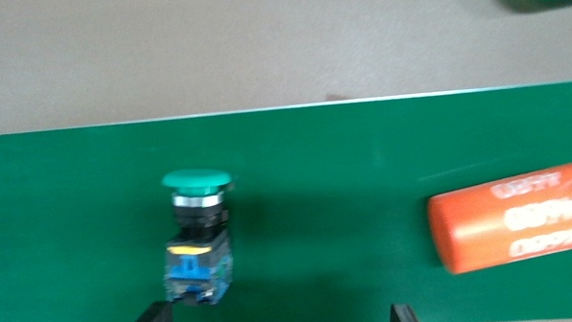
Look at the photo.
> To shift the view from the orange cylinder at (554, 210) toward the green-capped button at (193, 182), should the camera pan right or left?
left
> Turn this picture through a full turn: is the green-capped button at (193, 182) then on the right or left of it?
left
